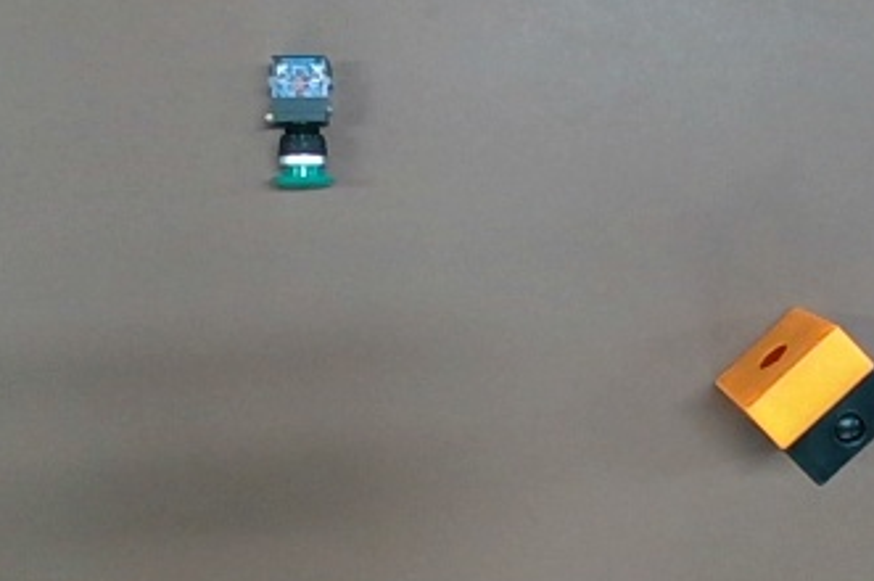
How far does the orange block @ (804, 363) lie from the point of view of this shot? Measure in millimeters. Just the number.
581
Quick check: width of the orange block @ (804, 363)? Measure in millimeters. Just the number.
70
